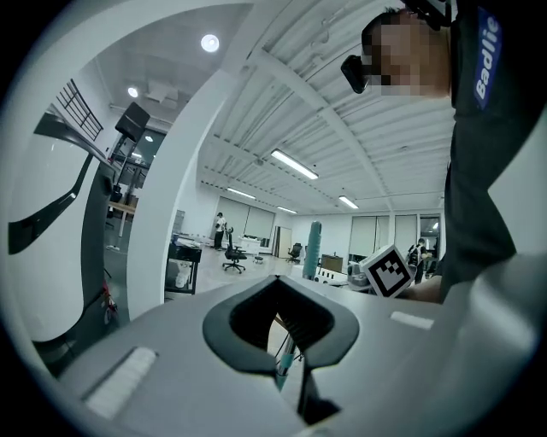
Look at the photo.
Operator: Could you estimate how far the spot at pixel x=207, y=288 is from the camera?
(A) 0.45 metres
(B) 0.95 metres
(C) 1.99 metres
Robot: C
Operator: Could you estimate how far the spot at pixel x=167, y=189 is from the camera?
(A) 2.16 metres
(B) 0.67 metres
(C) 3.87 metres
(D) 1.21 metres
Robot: B
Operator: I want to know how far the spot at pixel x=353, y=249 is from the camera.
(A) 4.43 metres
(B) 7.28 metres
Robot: A
